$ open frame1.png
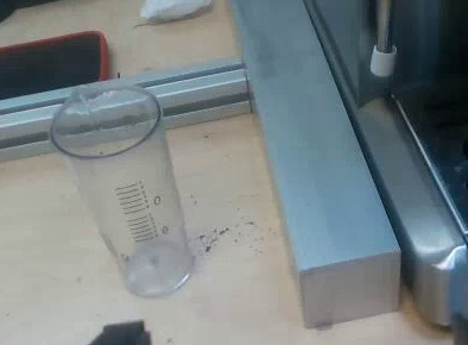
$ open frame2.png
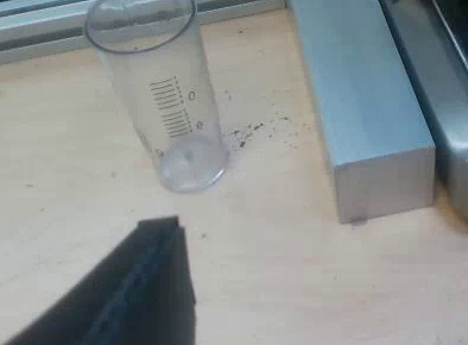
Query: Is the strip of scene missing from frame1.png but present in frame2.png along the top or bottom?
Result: bottom
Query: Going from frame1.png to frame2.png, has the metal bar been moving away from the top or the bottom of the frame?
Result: the bottom
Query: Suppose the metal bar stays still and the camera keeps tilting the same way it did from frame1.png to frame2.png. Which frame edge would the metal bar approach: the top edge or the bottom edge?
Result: the top edge
